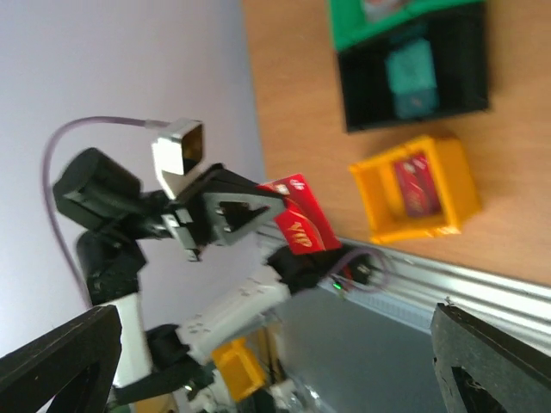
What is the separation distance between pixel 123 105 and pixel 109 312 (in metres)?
0.745

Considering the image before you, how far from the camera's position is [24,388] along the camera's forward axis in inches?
2.40

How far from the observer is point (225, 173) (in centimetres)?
34.9

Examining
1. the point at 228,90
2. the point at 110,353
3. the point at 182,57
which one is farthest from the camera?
the point at 228,90

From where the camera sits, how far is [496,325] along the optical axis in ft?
1.487

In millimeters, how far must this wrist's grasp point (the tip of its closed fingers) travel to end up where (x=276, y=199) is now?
220

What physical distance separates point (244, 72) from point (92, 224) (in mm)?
665

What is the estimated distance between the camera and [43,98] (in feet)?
2.147

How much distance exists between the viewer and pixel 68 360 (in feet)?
0.238

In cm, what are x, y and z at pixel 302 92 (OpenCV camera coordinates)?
(5.9, -22.2, 67.4)

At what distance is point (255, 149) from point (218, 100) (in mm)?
163

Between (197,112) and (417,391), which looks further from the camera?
(197,112)

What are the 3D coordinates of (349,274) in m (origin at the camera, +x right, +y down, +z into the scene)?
(0.148, 0.136, 0.659)

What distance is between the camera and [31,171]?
655 millimetres

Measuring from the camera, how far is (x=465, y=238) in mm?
466

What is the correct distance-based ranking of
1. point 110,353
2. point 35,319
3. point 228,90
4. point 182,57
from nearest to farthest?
point 110,353
point 35,319
point 182,57
point 228,90

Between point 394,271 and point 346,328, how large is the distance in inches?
8.43

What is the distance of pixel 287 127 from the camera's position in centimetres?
74.1

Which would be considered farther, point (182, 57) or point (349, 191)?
point (182, 57)

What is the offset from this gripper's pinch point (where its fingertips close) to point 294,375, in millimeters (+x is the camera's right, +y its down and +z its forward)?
(63, 462, 878)

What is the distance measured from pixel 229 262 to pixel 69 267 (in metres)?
0.382

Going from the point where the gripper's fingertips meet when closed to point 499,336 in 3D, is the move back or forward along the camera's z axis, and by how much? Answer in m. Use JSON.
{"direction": "back", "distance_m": 0.025}

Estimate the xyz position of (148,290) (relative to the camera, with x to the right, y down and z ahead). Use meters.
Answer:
(-0.301, 0.209, 0.814)

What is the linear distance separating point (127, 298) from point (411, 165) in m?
0.423

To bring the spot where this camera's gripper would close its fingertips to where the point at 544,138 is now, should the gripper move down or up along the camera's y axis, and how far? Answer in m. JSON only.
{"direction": "up", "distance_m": 0.106}

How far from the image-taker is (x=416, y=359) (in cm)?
58.1
